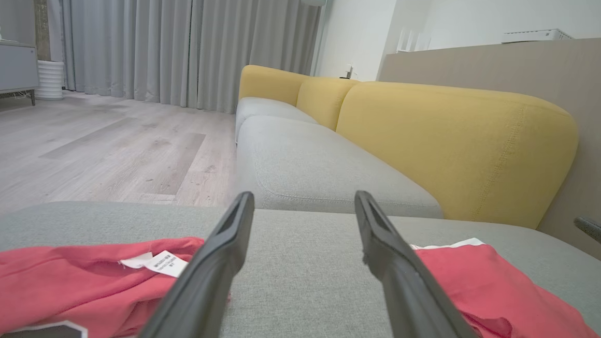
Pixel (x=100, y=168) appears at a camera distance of 125.5 cm.
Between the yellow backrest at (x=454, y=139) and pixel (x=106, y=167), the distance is 155.0 cm.
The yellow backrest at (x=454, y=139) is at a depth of 77.7 cm.
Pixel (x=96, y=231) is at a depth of 29.9 cm.
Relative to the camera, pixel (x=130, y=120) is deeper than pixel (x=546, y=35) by 141.3 cm.
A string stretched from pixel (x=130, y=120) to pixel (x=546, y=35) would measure 273.4 cm.
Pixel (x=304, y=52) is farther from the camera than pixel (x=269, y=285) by 329.8 cm.
